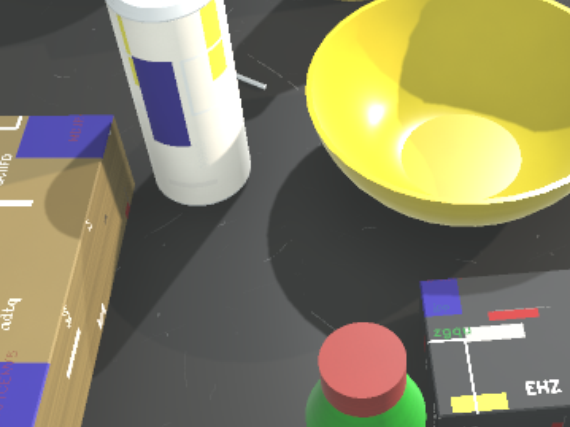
> How much extra distance from the camera does the bowl near (467,102) have compared with the can near (181,72)? [centimetres] Just the number.
10.3
> Distance of the surface at (310,19) from the lens? [centimetres] Just the number.
64.7
> I need to know which of the surface at (331,126) and the box near (518,356) is farther from the camera.
surface at (331,126)
